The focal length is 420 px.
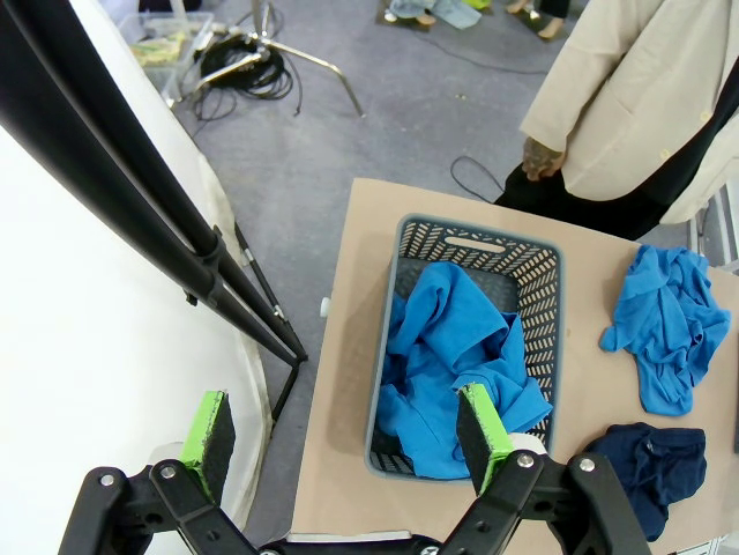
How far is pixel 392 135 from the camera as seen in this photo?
5.472 ft

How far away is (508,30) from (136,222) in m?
2.39

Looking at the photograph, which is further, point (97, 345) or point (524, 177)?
point (524, 177)

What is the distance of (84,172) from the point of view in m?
0.14

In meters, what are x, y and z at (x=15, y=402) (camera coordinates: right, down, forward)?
(-0.322, 0.111, 0.273)

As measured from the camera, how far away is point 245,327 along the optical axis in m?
0.51

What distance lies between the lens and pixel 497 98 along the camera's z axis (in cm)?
179.6

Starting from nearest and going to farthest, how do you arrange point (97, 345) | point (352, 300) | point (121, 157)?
point (121, 157)
point (97, 345)
point (352, 300)

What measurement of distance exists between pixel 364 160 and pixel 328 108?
0.30 m

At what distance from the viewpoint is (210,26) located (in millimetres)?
1643

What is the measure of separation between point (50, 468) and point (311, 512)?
33.9 centimetres

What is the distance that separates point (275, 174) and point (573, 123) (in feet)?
3.85

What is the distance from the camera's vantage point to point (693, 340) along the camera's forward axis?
57.3 centimetres

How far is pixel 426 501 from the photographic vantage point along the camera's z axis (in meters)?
0.52

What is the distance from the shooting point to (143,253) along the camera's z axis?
0.757 ft

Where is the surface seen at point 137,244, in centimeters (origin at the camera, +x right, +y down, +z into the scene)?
(-13.2, -2.1, 21.6)

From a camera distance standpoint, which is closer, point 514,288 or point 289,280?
point 514,288

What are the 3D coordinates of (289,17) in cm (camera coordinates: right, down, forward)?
(-40.2, -132.8, 181.3)

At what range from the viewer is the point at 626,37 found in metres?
0.48

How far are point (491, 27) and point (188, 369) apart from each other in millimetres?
2205

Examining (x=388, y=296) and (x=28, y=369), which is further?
(x=388, y=296)

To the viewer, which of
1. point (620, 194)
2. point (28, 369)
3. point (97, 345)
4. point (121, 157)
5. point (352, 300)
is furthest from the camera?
point (620, 194)

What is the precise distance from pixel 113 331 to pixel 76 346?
0.11 m
